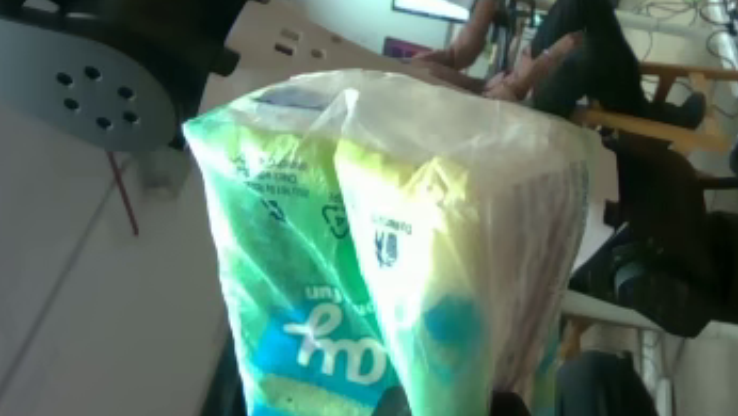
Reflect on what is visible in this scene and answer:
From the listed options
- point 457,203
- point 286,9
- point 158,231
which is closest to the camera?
point 457,203

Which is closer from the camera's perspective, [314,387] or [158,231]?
[314,387]

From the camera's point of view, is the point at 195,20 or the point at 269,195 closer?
the point at 269,195

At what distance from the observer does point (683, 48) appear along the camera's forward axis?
2.300m

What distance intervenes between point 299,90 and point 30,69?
0.223 metres

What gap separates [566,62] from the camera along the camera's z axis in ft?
5.738

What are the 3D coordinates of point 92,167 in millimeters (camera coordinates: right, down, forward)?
(-1301, -201, 3538)

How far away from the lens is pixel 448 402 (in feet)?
0.256

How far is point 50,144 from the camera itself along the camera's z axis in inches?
128.59

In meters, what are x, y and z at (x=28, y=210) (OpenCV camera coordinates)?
(-1.415, 0.003, 3.163)

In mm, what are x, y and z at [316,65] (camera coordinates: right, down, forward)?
(-21, -62, 303)

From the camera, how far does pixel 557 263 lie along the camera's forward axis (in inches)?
3.61

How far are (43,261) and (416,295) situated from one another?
11.453 feet

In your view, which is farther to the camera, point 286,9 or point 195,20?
point 286,9

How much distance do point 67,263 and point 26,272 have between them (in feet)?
0.726

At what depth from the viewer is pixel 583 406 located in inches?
47.29

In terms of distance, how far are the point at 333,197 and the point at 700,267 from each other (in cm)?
30.0

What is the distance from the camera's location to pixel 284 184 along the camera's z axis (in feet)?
0.318

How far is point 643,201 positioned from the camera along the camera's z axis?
1.068 ft

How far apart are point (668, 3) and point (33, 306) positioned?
2.949 m

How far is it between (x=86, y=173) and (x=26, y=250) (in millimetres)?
478

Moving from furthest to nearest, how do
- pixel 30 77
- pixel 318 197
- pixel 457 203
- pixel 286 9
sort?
pixel 286 9
pixel 30 77
pixel 318 197
pixel 457 203

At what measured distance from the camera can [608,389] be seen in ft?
3.941
